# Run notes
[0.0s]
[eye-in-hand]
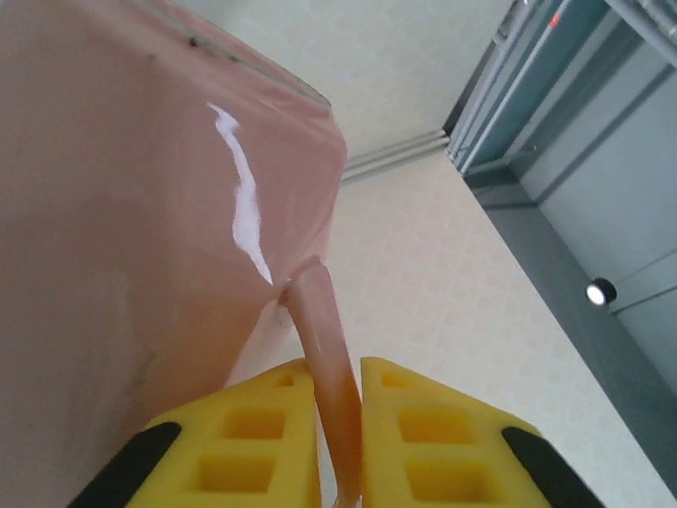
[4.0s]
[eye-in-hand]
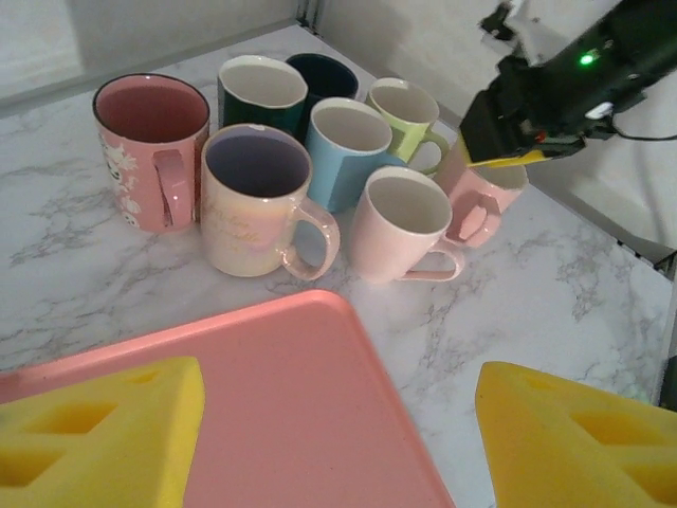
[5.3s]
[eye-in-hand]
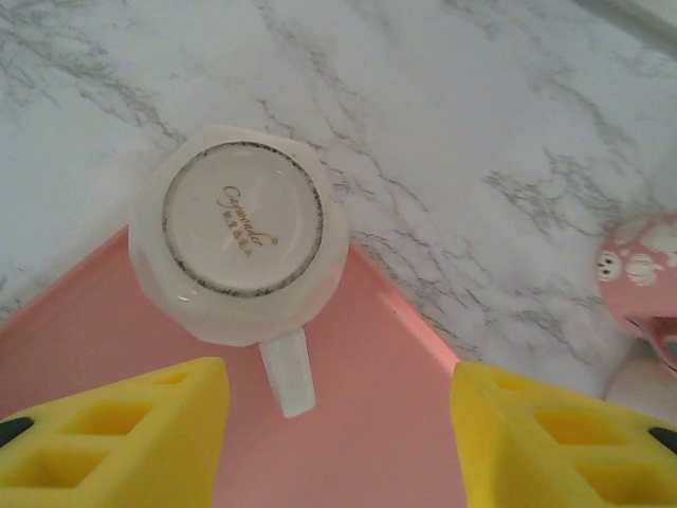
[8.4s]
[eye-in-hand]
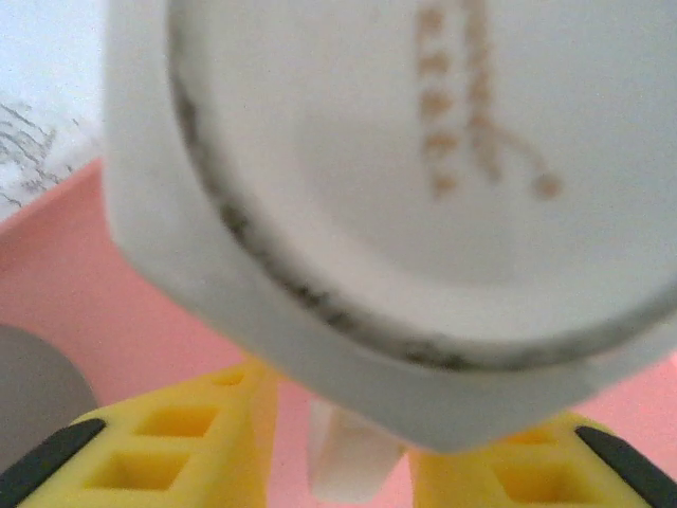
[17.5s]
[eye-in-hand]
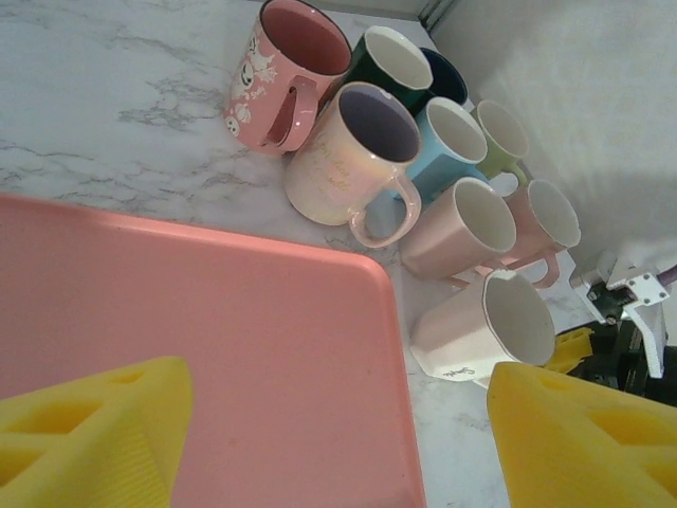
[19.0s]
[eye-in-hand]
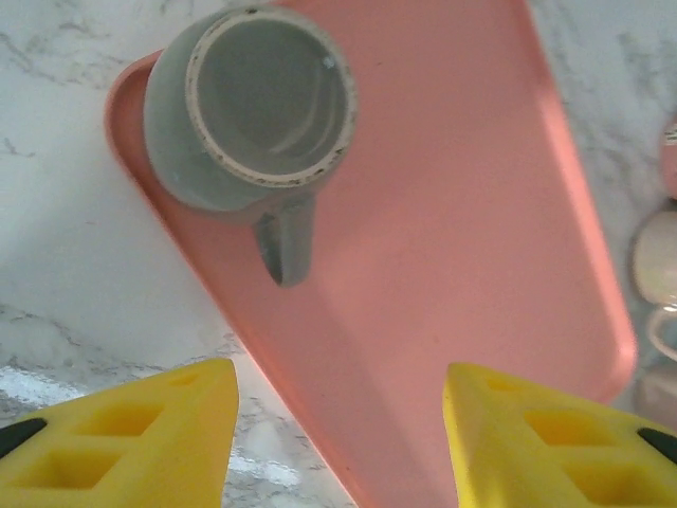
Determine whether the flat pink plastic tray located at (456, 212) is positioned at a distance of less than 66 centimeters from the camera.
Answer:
Yep.
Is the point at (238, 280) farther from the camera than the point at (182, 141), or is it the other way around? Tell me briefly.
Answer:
The point at (238, 280), it's more distant.
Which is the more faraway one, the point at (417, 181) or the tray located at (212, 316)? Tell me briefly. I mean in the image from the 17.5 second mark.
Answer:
Farther: the point at (417, 181)
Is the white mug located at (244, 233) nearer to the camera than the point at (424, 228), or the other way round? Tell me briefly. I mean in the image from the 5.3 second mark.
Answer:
The white mug located at (244, 233) is closest.
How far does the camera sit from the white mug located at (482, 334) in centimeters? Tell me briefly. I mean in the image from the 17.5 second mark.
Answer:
Roughly 32.2 centimeters from the viewpoint.
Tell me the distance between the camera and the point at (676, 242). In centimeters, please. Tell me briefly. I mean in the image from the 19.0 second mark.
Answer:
Roughly 33.0 centimeters from the viewpoint.
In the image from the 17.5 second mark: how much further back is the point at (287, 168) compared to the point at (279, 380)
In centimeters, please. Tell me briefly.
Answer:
Looks like 8.3 centimeters.
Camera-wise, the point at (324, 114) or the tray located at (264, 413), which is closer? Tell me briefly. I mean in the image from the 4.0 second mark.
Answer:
That's the tray located at (264, 413).
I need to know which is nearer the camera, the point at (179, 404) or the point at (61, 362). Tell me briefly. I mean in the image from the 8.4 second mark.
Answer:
That would be the point at (179, 404).
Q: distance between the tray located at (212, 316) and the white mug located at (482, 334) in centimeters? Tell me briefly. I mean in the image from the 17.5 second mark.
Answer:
21.2 centimeters
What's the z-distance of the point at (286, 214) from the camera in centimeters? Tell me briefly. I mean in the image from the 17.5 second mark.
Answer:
That's 40.5 centimeters.
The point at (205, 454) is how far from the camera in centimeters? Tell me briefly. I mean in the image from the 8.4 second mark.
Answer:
About 5.7 centimeters from the camera.
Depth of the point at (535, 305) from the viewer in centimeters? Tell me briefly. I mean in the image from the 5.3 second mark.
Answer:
27.0 centimeters from the camera.
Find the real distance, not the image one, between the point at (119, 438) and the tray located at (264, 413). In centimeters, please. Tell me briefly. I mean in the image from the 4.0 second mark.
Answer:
My estimate is 28.3 centimeters.
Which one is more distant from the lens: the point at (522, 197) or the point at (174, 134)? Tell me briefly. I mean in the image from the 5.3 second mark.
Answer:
I think the point at (522, 197).
